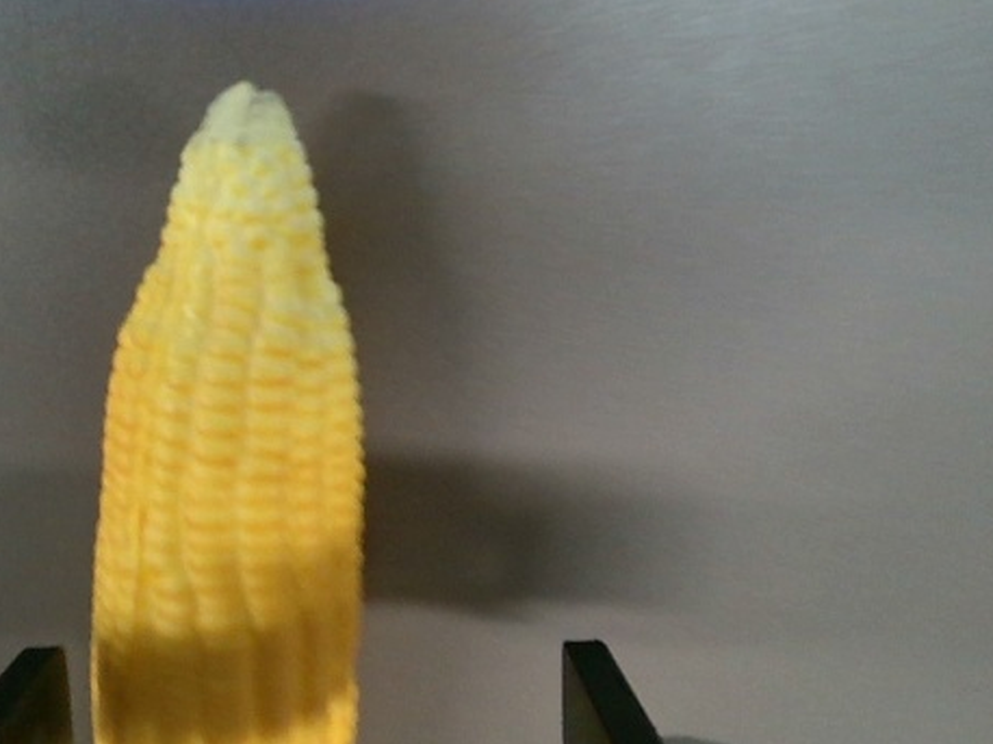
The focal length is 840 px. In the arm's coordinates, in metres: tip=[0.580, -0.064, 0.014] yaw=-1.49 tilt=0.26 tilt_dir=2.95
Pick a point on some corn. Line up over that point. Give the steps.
Corn: at (230, 502)
Spot straight below the gripper: (318, 653)
Error right in the image: about -0.008 m
Error up in the image: about 0.049 m
Image right, in the arm's axes = (cos(yaw), sin(yaw)) = (cos(-1.49), sin(-1.49)) = (0.081, -0.997)
Image up, in the arm's axes = (-sin(yaw), cos(yaw)) = (0.997, 0.081)
Move = error right * image right + error up * image up = -0.008 * (0.081, -0.997) + 0.049 * (0.997, 0.081) = (0.048, 0.012) m
New position = tip + move = (0.580, -0.064) + (0.048, 0.012) = (0.628, -0.052) m
Distance to move = sqrt(0.048^2 + 0.012^2) = 0.049 m
Lined up before moving (within 0.02 m)? 0.049 >= 0.02, so no
